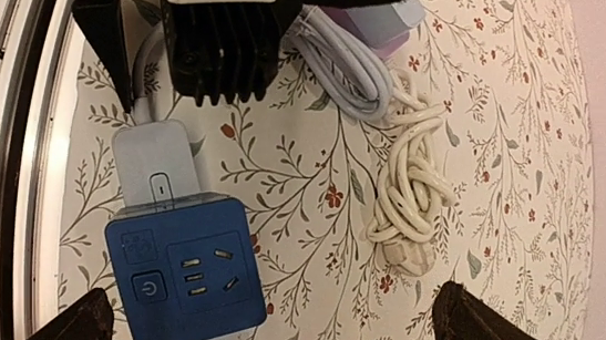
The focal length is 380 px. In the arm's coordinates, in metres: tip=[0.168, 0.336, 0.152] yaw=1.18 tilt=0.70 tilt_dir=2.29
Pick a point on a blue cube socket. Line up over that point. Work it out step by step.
Blue cube socket: at (184, 264)
Going straight down, the gripper lands at: (222, 271)
Offset right in the picture ≈ -0.015 m
Offset up in the picture ≈ 0.003 m
Picture right, in the arm's axes = (cos(yaw), sin(yaw)) = (cos(1.18), sin(1.18)) = (0.381, 0.925)
Picture up, in the arm's axes = (-sin(yaw), cos(yaw)) = (-0.925, 0.381)
Move = offset right × picture right + offset up × picture up = -0.015 × (0.381, 0.925) + 0.003 × (-0.925, 0.381) = (-0.008, -0.013) m
Goal = tip + move = (0.168, 0.336) + (-0.008, -0.013) = (0.160, 0.323) m
Distance to move = √((-0.008)² + (-0.013)²) = 0.015 m
Lined up to begin with (within 0.02 m)? 0.015 < 0.02, so yes
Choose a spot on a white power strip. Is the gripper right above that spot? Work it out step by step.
White power strip: at (152, 152)
Going straight down, the gripper lands at: (222, 271)
Offset right in the picture ≈ -0.026 m
Offset up in the picture ≈ 0.054 m
Picture right, in the arm's axes = (cos(yaw), sin(yaw)) = (cos(1.18), sin(1.18)) = (0.381, 0.925)
Picture up, in the arm's axes = (-sin(yaw), cos(yaw)) = (-0.925, 0.381)
Move = offset right × picture right + offset up × picture up = -0.026 × (0.381, 0.925) + 0.054 × (-0.925, 0.381) = (-0.060, -0.003) m
Goal = tip + move = (0.168, 0.336) + (-0.060, -0.003) = (0.108, 0.333) m
Distance to move = √((-0.060)² + (-0.003)²) = 0.060 m
Lined up (within 0.02 m)? 0.060 ≥ 0.02, so no
